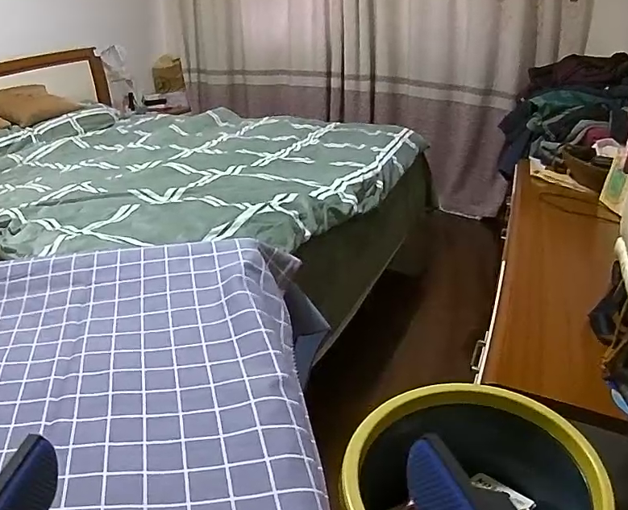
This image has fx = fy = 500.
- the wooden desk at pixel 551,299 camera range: 0.9 m
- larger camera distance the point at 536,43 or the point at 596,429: the point at 536,43
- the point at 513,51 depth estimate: 2.5 m
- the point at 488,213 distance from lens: 2.8 m
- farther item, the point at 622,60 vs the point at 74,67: the point at 74,67
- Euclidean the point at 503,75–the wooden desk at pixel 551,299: 2.1 m
